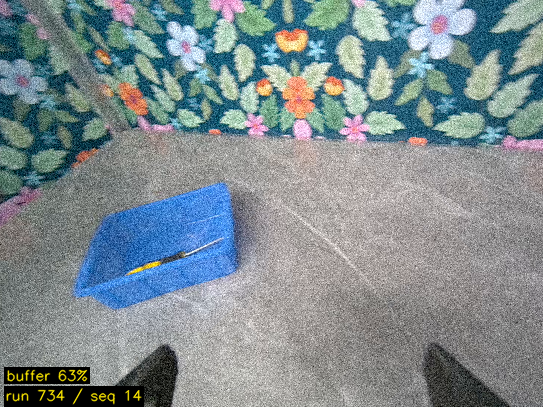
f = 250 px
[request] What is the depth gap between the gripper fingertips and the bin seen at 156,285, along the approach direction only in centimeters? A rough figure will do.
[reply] It's 20 centimeters.
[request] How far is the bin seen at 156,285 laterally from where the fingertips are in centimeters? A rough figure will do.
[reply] Roughly 18 centimeters to the left for the bin seen at 156,285.
